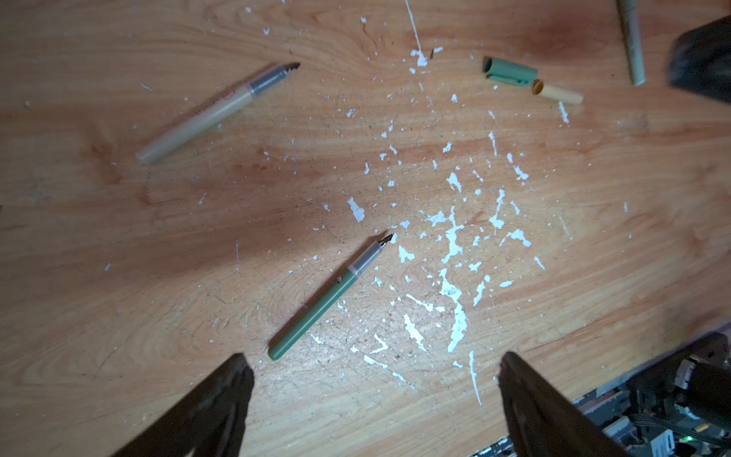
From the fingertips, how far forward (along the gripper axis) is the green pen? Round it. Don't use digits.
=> eight centimetres
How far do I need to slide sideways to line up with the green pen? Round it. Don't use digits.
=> left: three centimetres
